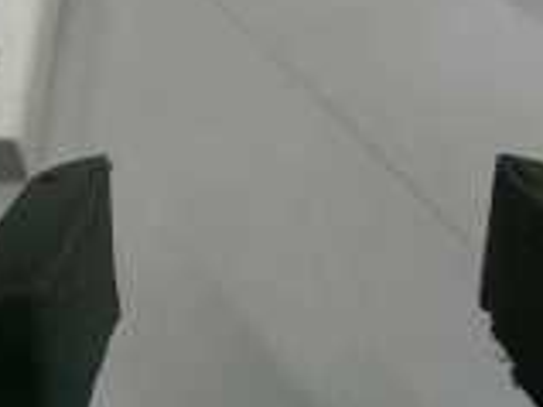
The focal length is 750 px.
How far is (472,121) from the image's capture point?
7.90 inches

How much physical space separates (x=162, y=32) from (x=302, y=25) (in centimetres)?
4.1

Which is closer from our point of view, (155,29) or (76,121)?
(76,121)

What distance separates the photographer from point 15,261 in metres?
0.07

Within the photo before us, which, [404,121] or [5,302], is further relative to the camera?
[404,121]

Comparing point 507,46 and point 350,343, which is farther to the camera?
point 507,46

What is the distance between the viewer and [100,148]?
0.615ft

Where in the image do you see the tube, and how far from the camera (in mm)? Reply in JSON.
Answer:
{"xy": [5, 32], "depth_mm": 185}

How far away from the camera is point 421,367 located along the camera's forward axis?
0.16m

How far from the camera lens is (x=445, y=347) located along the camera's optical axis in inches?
6.49

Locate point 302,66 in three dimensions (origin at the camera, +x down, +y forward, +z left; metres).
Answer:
(-0.038, 0.207, -0.008)

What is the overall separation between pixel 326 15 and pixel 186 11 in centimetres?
4.2

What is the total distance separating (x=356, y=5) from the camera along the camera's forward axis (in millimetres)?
223

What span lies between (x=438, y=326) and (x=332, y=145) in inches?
2.11

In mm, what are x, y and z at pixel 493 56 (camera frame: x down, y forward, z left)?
(-42, 214, -63)

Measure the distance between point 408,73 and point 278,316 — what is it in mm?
83

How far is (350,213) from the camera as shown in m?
0.18

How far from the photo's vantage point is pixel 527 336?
0.09 metres
